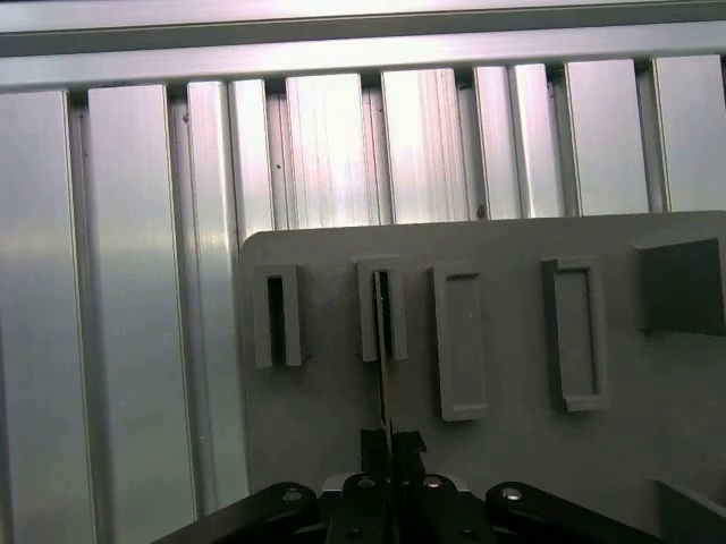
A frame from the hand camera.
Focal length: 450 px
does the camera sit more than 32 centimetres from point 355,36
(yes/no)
No
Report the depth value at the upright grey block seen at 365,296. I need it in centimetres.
16.1
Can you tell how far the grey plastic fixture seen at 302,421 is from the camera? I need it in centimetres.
17.3
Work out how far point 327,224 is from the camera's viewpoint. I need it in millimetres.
184
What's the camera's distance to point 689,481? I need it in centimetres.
17.9
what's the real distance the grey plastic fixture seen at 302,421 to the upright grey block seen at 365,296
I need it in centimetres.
5.6
